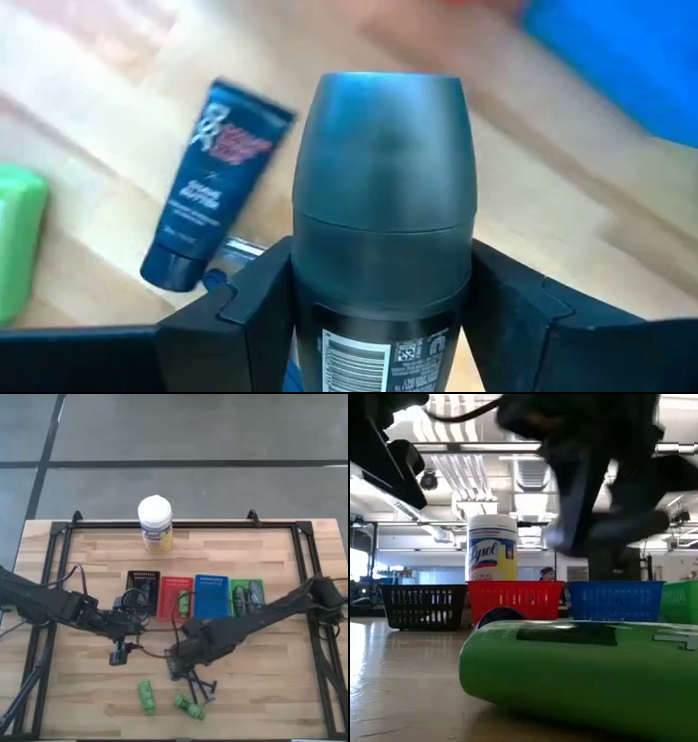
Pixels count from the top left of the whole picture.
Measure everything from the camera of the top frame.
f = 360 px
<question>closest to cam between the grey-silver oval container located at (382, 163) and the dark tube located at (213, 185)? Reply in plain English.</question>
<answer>Between the grey-silver oval container located at (382, 163) and the dark tube located at (213, 185), the one that comes first in depth is the grey-silver oval container.</answer>
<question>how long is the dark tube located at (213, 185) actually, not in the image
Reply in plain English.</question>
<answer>The actual length of the dark tube located at (213, 185) is close to 0.104 m.</answer>
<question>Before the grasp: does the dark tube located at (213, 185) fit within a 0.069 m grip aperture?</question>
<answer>Yes</answer>
